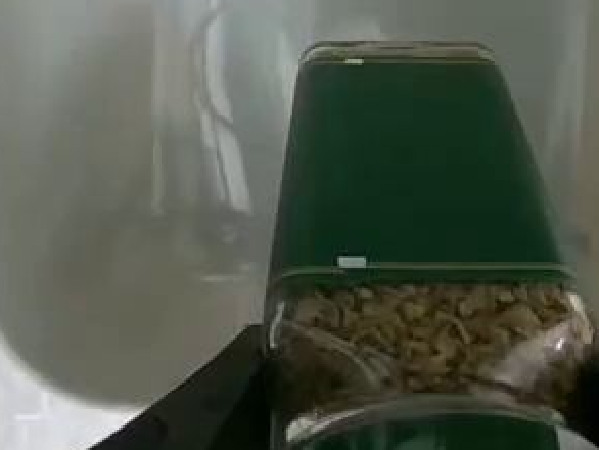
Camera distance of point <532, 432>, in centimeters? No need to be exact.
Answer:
Looks like 7 cm.
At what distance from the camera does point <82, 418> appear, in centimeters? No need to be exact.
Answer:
Estimated at 22 cm.
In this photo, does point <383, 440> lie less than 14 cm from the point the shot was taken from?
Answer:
Yes.
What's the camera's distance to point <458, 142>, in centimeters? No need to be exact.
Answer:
The depth is 11 cm.
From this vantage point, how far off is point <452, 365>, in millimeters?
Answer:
It's 78 mm away.
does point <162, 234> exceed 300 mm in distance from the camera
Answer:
No.
